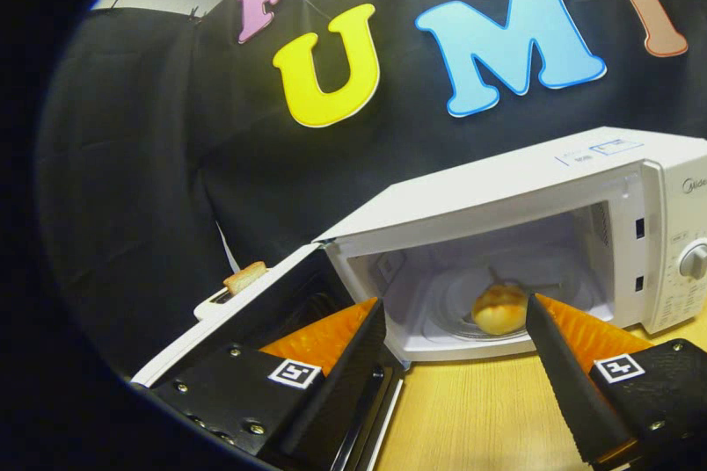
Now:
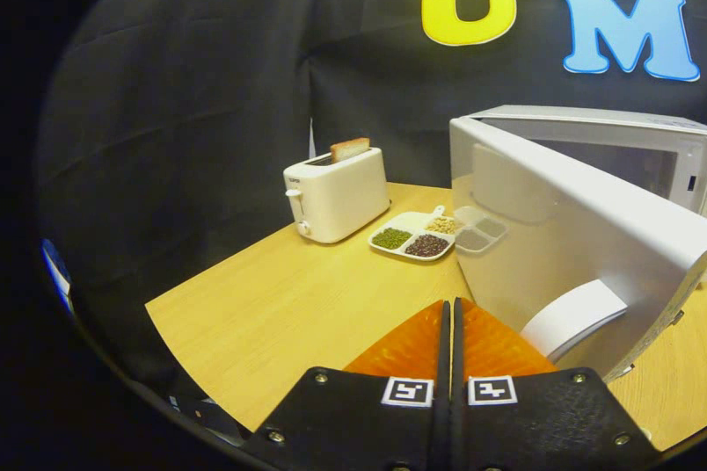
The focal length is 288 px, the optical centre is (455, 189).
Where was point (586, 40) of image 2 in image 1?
[466, 73]
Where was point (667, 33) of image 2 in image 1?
[554, 31]
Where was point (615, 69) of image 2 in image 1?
[507, 96]
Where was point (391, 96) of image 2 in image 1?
[283, 195]
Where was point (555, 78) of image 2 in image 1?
[442, 130]
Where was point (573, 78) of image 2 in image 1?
[463, 123]
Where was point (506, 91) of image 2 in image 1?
[393, 164]
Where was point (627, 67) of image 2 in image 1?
[520, 88]
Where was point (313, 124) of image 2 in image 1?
[224, 238]
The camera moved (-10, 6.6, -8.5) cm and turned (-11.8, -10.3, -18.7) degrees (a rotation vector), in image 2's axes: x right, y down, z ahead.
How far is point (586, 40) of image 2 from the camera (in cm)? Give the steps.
In image 1: (466, 73)
Lens distortion: too large to triangulate
Depth ≈ 54.4 cm
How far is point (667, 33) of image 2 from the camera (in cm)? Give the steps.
In image 1: (554, 31)
Lens distortion: too large to triangulate
Depth ≈ 43.6 cm
